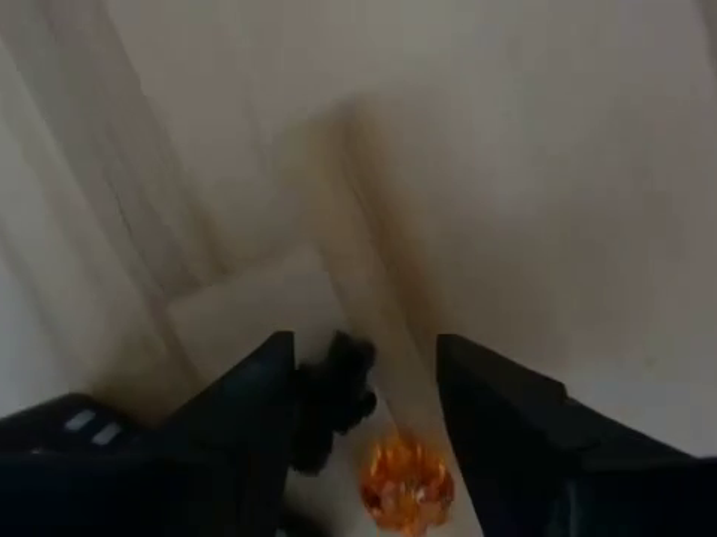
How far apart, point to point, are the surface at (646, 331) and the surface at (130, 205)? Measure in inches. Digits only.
5.0
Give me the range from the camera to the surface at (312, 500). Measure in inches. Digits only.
5.1
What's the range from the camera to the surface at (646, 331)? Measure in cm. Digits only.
11.8
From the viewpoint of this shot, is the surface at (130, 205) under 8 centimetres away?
No
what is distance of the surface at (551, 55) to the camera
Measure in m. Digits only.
0.106
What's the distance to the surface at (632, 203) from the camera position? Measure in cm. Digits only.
11.2
